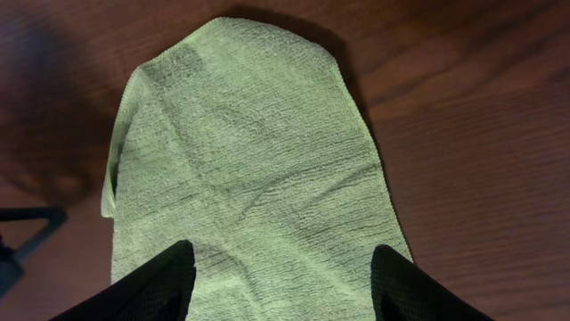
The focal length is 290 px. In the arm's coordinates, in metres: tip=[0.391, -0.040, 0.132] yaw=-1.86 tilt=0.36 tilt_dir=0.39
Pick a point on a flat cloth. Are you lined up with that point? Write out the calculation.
Flat cloth: at (249, 160)
Spot straight below the gripper: (322, 178)
Offset right in the picture ≈ -0.062 m
Offset up in the picture ≈ 0.010 m
Picture right, in the arm's axes = (cos(yaw), sin(yaw)) = (cos(-1.86), sin(-1.86)) = (-0.285, -0.958)
Picture up, in the arm's axes = (-sin(yaw), cos(yaw)) = (0.958, -0.285)
Move = offset right × picture right + offset up × picture up = -0.062 × (-0.285, -0.958) + 0.010 × (0.958, -0.285) = (0.027, 0.057) m
Target = tip + move = (0.391, -0.040) + (0.027, 0.057) = (0.418, 0.017) m
Length of the move = √(0.027² + 0.057²) = 0.063 m
Lined up (within 0.02 m)? 0.063 ≥ 0.02, so no
